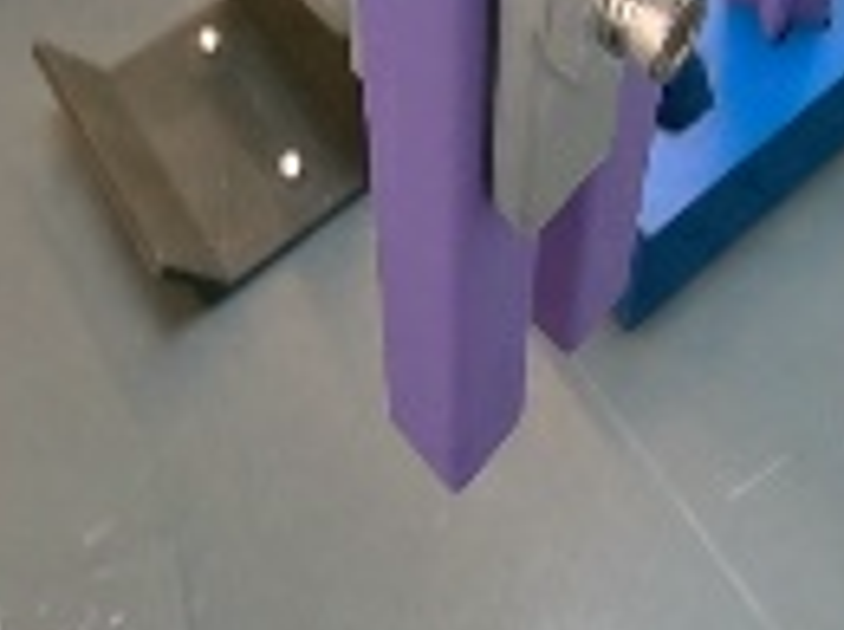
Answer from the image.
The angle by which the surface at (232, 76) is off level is 2 deg.
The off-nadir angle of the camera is 34 deg.
